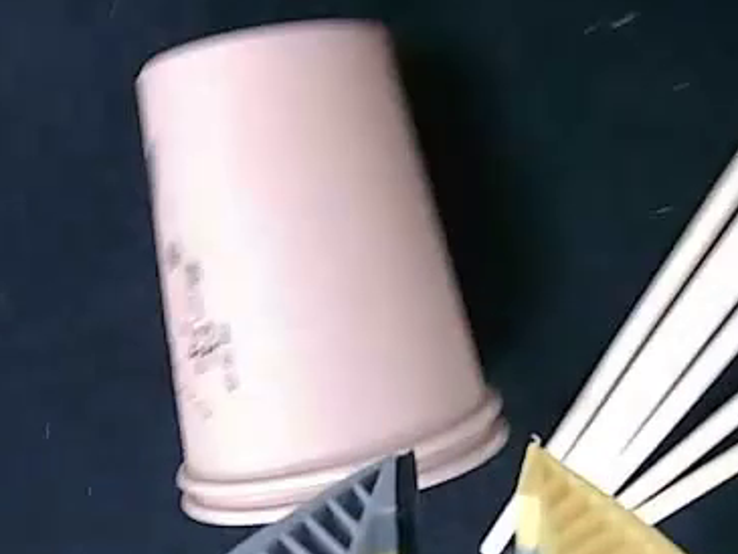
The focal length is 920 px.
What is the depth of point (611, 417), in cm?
24.4
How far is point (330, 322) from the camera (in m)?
0.180
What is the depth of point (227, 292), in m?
0.181
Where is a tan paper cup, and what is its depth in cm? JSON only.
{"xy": [320, 334], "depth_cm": 18.0}
